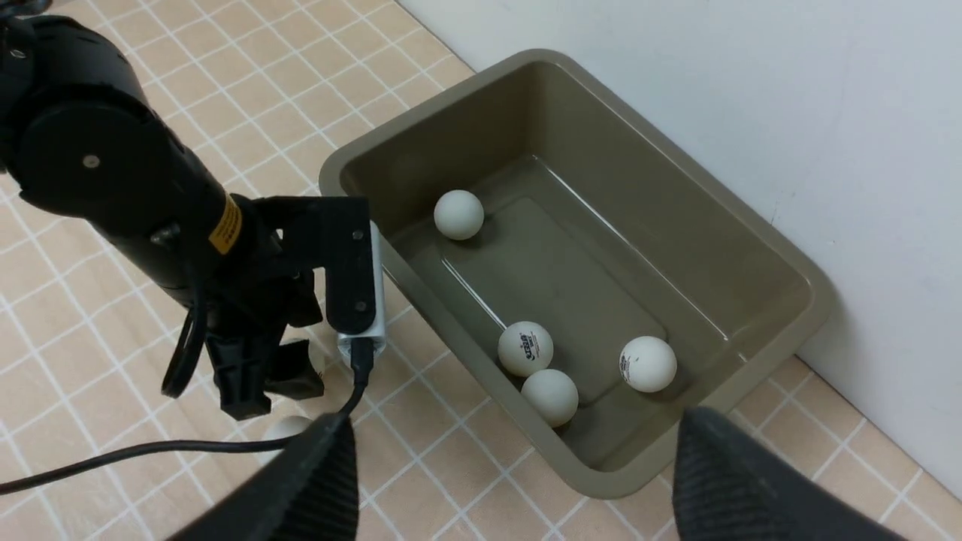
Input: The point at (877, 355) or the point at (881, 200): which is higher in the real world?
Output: the point at (881, 200)
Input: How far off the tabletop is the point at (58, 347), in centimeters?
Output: 0.0 cm
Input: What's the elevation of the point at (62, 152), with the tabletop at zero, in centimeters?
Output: 27.1 cm
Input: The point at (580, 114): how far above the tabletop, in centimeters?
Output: 7.1 cm
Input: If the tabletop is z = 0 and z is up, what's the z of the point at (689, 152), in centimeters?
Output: 8.8 cm
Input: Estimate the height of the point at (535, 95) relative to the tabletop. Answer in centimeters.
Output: 6.1 cm
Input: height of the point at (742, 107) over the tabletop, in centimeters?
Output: 15.3 cm
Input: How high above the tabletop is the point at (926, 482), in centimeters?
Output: 0.0 cm
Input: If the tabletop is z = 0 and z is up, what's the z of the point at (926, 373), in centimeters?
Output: 7.2 cm
